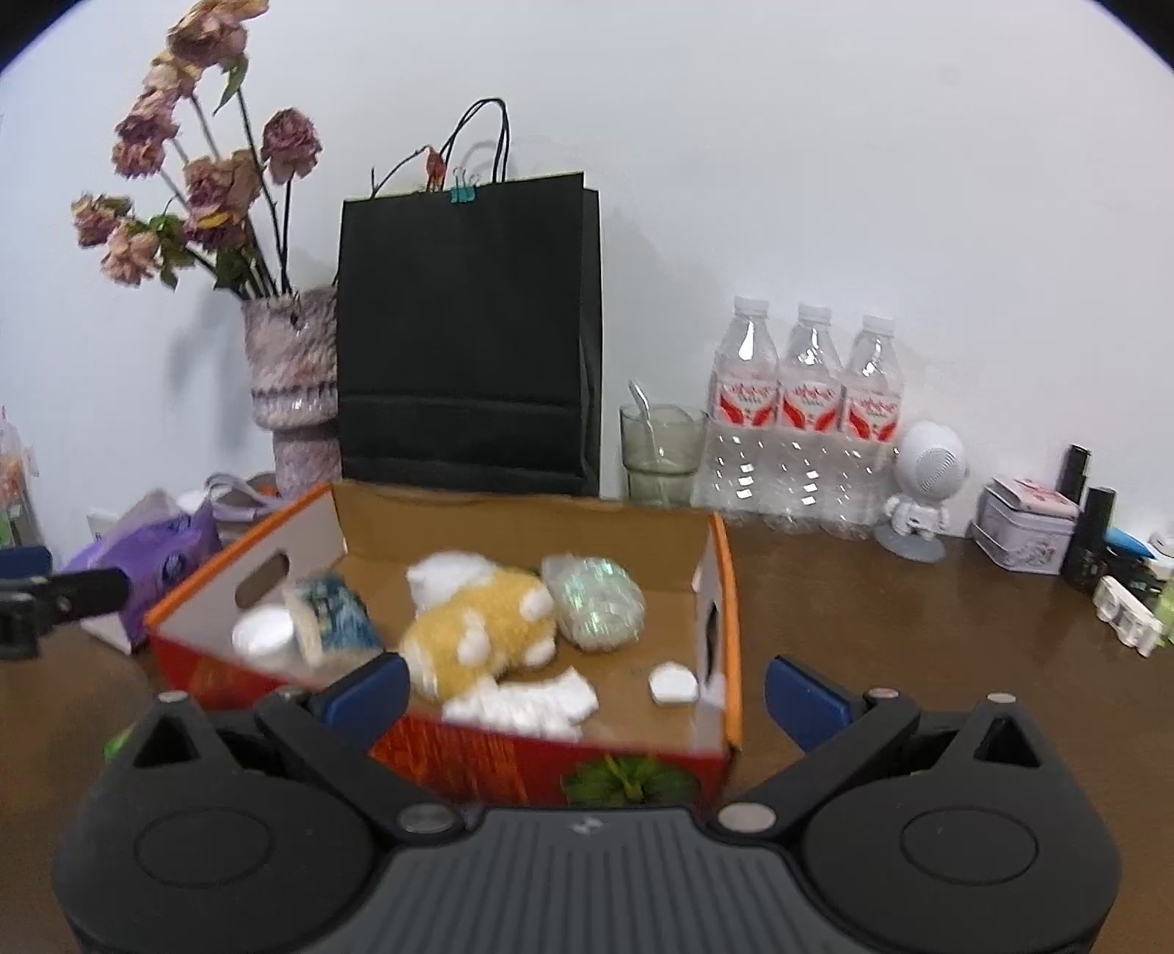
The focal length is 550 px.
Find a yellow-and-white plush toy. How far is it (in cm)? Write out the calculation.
Pixel: (483, 617)
Edges: (400, 643), (546, 589)
Apparent span = sqrt((546 - 400)^2 + (643 - 589)^2) = 156 px
Real span: about 9.1 cm
Distance = focal length * real span / apparent span = 550 * 9.1 / 156 = 32.1 cm
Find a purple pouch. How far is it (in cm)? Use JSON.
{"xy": [156, 555], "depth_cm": 33.4}
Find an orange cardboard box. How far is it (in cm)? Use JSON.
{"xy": [642, 753], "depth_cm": 19.8}
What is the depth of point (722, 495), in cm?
53.6
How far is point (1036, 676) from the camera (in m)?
0.308
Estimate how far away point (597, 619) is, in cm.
33.6
